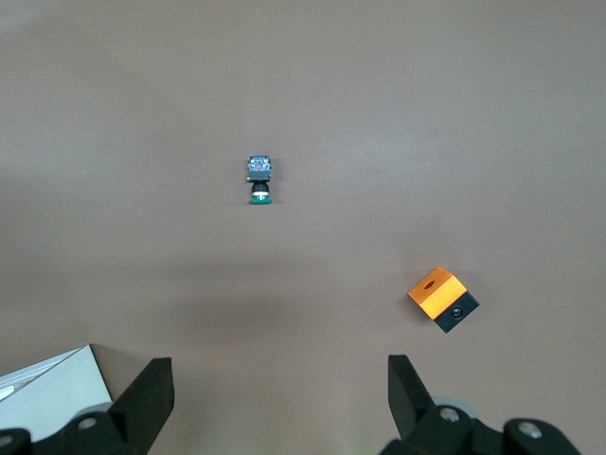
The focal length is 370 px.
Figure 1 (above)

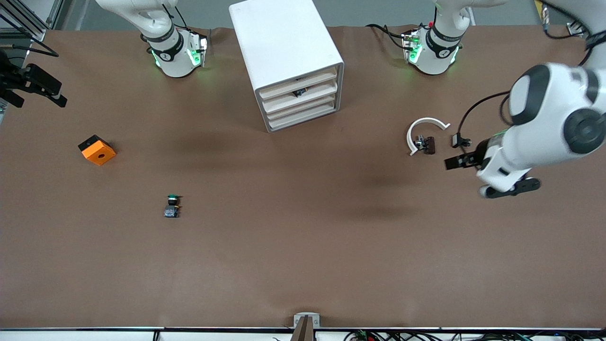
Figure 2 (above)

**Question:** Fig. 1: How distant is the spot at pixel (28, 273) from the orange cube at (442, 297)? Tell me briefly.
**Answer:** About 72.8 centimeters.

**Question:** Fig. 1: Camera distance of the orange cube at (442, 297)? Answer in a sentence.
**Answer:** It's roughly 57.1 centimeters from the lens.

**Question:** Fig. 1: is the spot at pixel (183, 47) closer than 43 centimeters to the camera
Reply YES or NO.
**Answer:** NO

